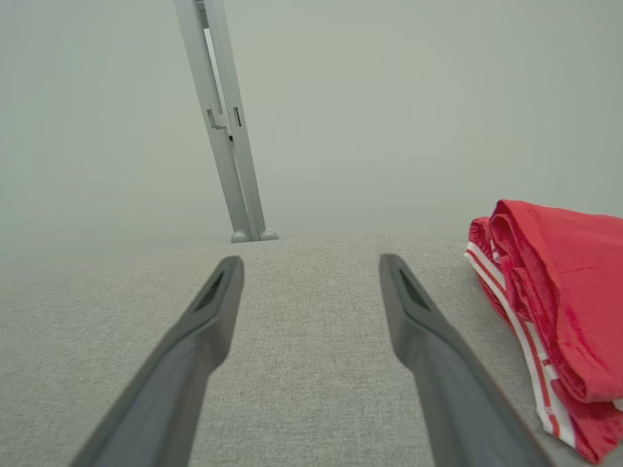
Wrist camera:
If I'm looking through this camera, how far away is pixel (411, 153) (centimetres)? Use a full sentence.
Pixel (411, 153) sits 68.0 centimetres from the camera.
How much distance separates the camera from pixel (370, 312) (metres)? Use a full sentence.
In this image, the depth of pixel (370, 312) is roughly 0.295 metres.
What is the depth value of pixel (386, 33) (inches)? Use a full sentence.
The z-distance from the camera to pixel (386, 33) is 23.1 inches.
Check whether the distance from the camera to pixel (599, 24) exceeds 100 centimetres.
no
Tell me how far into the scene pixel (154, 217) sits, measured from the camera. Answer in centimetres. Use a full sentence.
The depth of pixel (154, 217) is 75.7 centimetres.
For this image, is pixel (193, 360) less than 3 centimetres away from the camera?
no
